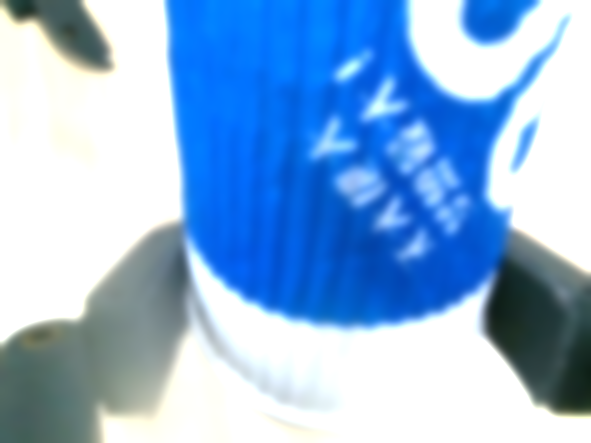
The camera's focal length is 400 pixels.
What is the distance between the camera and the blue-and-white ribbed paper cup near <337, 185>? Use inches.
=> 2.0 in.
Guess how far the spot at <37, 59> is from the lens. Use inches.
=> 10.0 in.
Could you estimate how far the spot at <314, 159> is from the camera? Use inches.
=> 2.0 in.
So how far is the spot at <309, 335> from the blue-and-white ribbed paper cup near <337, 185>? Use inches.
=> 1.0 in.
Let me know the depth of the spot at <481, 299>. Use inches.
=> 2.8 in.
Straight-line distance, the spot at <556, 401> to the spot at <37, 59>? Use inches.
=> 12.3 in.
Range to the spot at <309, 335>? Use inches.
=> 2.5 in.
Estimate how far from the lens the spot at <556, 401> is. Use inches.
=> 2.8 in.
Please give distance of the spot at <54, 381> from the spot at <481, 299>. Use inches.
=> 2.7 in.
